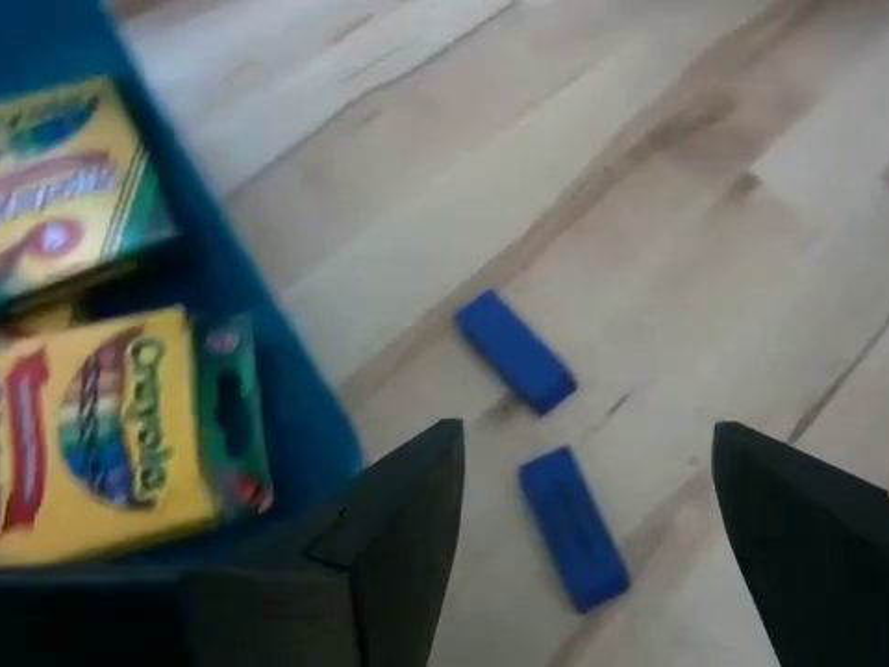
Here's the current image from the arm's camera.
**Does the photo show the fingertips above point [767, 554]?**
yes

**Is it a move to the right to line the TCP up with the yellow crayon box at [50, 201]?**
no

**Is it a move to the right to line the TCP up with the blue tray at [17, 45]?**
no

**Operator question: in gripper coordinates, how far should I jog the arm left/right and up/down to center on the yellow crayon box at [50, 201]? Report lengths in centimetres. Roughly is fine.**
18 centimetres left; 3 centimetres up

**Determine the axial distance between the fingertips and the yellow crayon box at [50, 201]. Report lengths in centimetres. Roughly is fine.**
~11 centimetres

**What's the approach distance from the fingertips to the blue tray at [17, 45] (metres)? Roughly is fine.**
~0.16 metres

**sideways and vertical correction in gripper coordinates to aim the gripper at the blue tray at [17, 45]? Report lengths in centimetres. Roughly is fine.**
22 centimetres left; 8 centimetres up

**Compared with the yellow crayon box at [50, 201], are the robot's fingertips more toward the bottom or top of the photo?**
bottom

